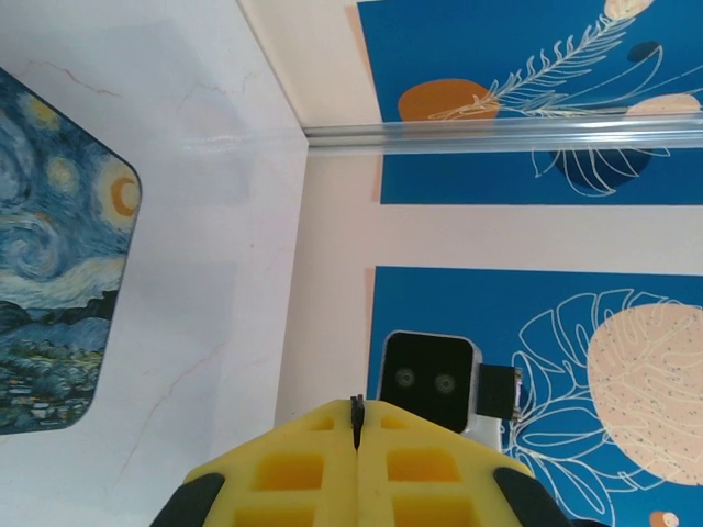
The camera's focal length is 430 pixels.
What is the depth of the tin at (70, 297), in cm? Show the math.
True size ≈ 13.2 cm
Edges: (70, 120), (70, 425)
Size in pixels = 425 − 120 = 305 px
Depth = focal length × true size / size in pixels = 430 × 13.2 / 305 = 18.6 cm
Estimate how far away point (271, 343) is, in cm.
61.5
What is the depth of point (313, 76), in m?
0.65
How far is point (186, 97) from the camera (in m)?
0.40
